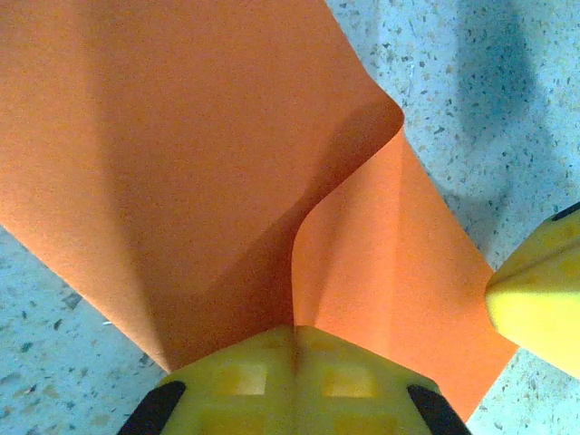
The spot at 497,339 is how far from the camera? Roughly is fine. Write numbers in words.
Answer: one hundred thirty-six millimetres
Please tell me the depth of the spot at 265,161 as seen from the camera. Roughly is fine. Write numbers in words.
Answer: ninety millimetres
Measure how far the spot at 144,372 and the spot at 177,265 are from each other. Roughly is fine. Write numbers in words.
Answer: twenty-five millimetres
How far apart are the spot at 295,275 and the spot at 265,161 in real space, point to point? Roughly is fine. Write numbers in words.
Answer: thirty-one millimetres
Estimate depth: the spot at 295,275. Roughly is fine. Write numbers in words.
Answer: ninety-four millimetres
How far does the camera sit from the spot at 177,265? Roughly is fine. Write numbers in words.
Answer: eighty millimetres
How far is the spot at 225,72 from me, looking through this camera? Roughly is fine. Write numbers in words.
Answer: eighty-five millimetres
